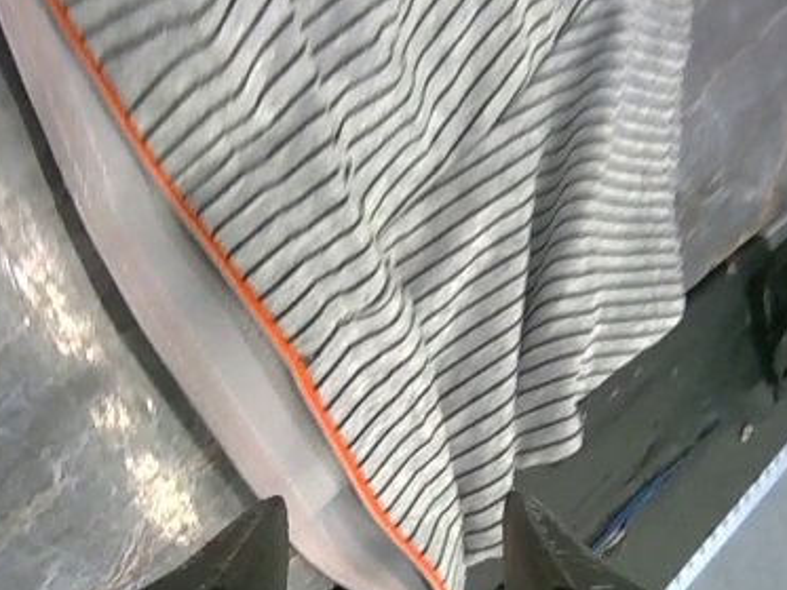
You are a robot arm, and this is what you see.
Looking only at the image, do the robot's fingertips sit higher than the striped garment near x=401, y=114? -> No
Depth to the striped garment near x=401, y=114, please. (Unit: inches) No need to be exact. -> Roughly 9 inches
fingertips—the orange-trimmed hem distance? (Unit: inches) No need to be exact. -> Roughly 3 inches
